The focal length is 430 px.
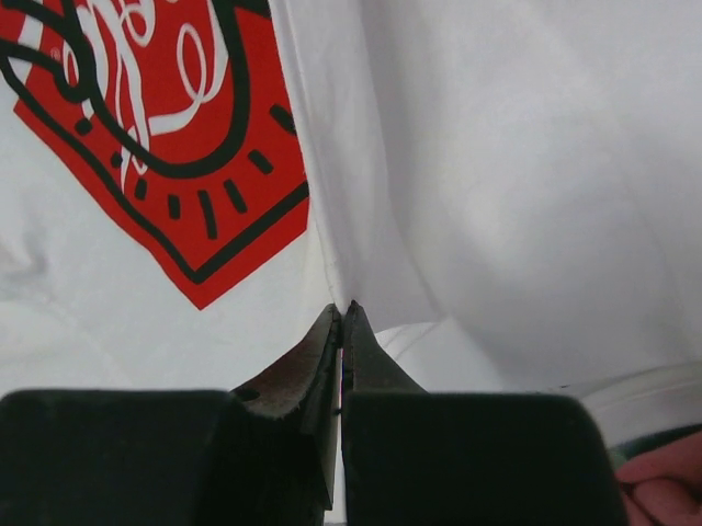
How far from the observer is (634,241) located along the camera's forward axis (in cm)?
16.3

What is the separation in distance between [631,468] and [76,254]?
29.7 centimetres

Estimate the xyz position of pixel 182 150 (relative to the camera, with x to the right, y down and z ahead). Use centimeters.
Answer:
(-8.1, -5.0, 19.5)

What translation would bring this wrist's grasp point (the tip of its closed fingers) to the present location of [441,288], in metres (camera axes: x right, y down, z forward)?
(0.041, -0.006, 0.041)

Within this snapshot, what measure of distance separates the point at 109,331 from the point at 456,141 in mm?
227

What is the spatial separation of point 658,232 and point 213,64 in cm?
18.7

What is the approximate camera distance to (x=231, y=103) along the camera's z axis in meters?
0.181

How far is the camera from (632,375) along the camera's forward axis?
183mm

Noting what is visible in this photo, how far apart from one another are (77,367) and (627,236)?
317 millimetres

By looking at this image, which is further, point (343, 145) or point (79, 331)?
point (79, 331)

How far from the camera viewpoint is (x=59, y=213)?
0.230 m

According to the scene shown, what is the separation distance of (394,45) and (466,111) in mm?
35

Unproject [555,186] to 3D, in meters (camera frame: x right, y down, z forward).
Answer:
(0.074, -0.028, 0.163)

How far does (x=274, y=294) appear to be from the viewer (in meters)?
0.214

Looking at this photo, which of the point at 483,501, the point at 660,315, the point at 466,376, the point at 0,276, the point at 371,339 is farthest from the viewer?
the point at 0,276

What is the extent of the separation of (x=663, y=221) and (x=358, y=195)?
0.374ft

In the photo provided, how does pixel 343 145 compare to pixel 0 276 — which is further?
pixel 0 276

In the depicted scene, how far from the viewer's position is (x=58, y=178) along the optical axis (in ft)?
0.727

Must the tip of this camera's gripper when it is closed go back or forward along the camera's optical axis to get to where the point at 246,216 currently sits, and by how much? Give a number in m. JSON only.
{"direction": "forward", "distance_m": 0.051}

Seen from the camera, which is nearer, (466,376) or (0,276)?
(466,376)

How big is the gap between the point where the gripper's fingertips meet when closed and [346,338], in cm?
3.8

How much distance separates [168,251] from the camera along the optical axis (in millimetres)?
221

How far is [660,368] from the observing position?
0.588 feet

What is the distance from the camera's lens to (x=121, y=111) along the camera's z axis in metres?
0.196

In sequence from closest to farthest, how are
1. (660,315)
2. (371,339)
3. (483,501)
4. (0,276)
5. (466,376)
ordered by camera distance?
(483,501), (371,339), (660,315), (466,376), (0,276)

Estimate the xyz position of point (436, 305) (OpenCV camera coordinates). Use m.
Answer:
(0.034, 0.020, 0.194)

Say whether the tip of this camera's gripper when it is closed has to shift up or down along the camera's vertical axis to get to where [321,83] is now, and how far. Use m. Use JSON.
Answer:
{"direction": "up", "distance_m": 0.083}
